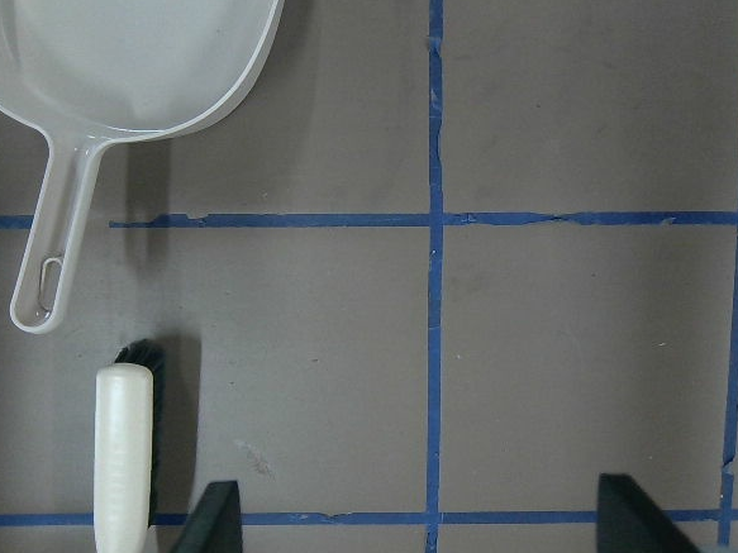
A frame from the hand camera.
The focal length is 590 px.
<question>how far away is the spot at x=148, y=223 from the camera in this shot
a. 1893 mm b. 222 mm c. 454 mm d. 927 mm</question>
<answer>c</answer>
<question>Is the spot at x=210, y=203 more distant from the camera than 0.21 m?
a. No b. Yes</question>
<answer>b</answer>
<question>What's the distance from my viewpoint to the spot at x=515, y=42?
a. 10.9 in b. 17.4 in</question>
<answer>b</answer>
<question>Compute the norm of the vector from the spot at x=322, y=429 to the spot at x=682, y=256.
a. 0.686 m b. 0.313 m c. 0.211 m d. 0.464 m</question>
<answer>b</answer>
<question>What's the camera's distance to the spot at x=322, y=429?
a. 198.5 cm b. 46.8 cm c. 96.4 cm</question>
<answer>b</answer>
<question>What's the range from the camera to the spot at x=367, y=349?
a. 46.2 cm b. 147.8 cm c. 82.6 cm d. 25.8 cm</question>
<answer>a</answer>
